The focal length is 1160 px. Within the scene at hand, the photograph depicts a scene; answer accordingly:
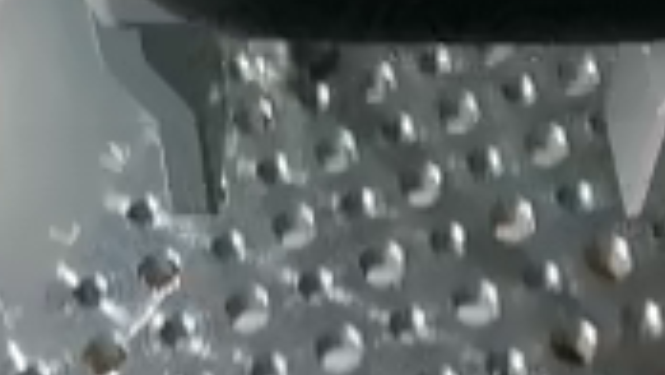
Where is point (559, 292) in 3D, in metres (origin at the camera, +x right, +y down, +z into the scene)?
(0.044, 0.020, 0.227)

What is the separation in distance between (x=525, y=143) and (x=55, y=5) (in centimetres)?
11.4

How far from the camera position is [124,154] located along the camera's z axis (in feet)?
0.82

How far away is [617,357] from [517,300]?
0.070 feet

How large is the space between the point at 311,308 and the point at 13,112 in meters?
0.08

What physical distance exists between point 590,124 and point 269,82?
7.0cm

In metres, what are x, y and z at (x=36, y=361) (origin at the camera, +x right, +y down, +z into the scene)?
(-0.057, 0.033, 0.225)

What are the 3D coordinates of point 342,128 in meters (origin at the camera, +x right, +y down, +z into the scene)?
(0.002, -0.013, 0.249)

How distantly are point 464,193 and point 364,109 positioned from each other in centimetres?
3.0

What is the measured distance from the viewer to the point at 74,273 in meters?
0.23

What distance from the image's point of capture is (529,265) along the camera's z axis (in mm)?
230

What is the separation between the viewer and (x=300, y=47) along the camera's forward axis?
0.26m

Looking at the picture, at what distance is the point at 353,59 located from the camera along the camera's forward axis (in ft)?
0.85

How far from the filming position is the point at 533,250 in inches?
9.15

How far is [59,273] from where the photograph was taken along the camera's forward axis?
235 millimetres

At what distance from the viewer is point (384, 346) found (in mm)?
223

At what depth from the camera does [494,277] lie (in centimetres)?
23.0
